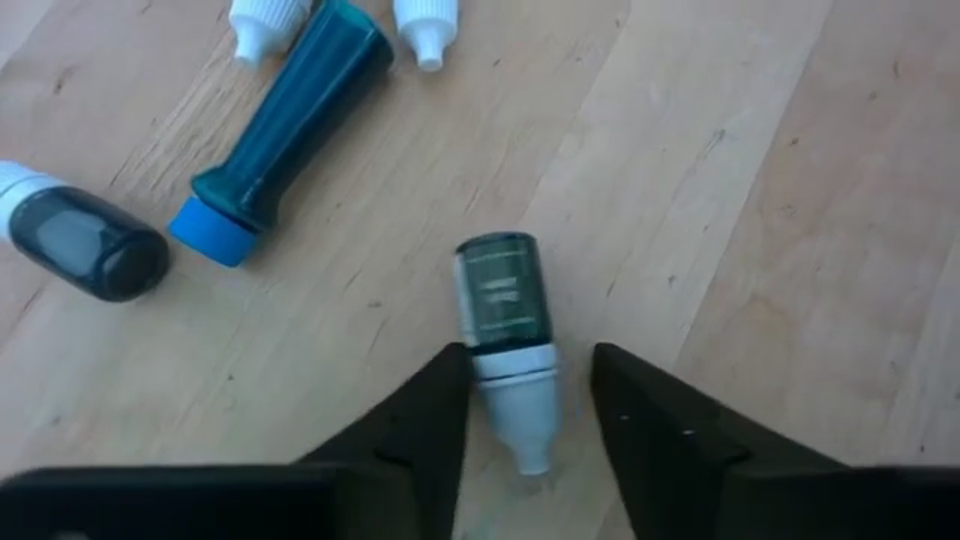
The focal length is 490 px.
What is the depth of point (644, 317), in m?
0.105
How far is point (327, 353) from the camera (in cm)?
10.6
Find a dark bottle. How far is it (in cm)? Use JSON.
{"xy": [68, 230], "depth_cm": 9.3}
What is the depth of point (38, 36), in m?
0.119
